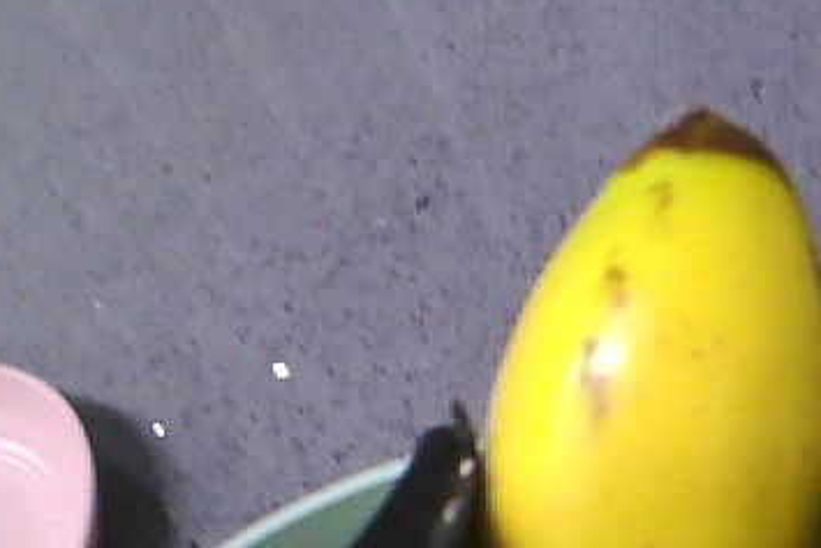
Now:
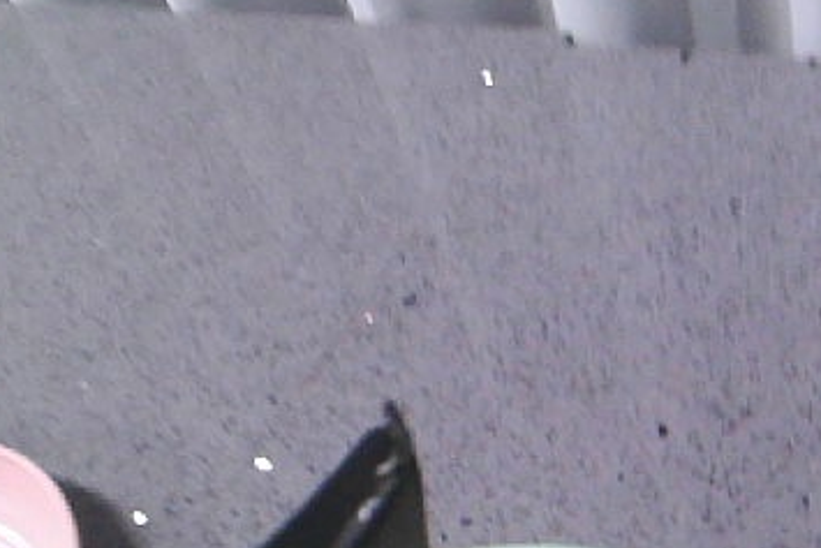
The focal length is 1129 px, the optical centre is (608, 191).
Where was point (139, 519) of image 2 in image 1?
[159, 430]
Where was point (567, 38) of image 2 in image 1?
out of view
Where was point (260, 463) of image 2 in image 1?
[278, 369]
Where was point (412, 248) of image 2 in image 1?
[424, 151]
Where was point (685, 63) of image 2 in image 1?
out of view
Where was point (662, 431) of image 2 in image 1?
hidden
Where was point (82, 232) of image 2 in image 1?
[89, 158]
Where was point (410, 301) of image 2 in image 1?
[423, 203]
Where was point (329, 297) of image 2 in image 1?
[341, 203]
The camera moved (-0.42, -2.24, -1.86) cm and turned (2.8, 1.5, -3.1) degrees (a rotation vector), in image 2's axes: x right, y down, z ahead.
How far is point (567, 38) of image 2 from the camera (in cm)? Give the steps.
Match in image 1: out of view, so can't triangulate
Depth by eye ≈ 60.2 cm
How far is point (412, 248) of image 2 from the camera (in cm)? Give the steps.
Match in image 1: (424, 151)
Lens distortion: small
With the camera's turn undone = (424, 151) rotated by (-2.8, -1.5, 3.1) degrees = (395, 195)
Disparity in y = 195 − 248 = -53 px
Pixels from centre = 195 − 191 = 4 px
Depth = (focal length × move down − pixels from centre × move ahead) ÷ disparity = (1129 × (-2.24) − 4 × (-1.86)) ÷ (-53) = (-2528.96 − (-7.44)) ÷ (-53) = -2521.52 ÷ (-53) = 47.6 cm
